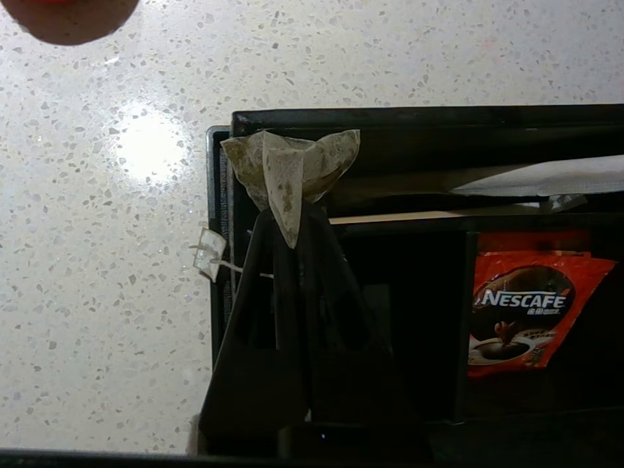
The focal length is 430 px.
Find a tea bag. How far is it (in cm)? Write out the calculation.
Position in the image: (291, 169)
Endpoints: (248, 136), (327, 191)
Span in pixels = √((327 − 248)² + (191 − 136)²) = 96 px
True span ≈ 2.8 cm
Distance = focal length × true span ÷ span in pixels = 430 × 2.8 ÷ 96 = 12.5 cm
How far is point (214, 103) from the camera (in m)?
0.224
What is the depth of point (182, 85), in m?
0.223
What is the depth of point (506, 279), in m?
0.175
